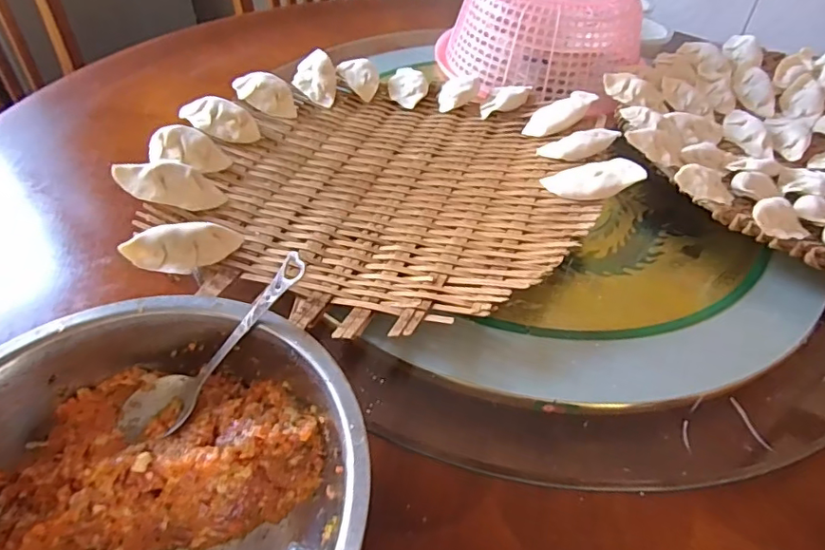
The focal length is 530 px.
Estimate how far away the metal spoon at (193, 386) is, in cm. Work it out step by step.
Edge pixels: (121, 434), (305, 267)
Physical size across the line of sight ≈ 15.0 cm
Apparent size = √((305 - 121)² + (434 - 267)²) = 248 px
Depth = focal length × physical size / apparent size = 530 × 15.0 / 248 = 32.1 cm
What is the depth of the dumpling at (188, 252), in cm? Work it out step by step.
Edge pixels: (118, 252), (243, 241)
Physical size across the line of sight ≈ 9.0 cm
Apparent size = √((243 - 118)² + (252 - 241)²) = 125 px
Depth = focal length × physical size / apparent size = 530 × 9.0 / 125 = 38.2 cm
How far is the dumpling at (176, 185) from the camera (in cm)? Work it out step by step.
Edge pixels: (110, 172), (226, 196)
Physical size across the line of sight ≈ 9.4 cm
Apparent size = √((226 - 110)² + (196 - 172)²) = 118 px
Depth = focal length × physical size / apparent size = 530 × 9.4 / 118 = 42.2 cm
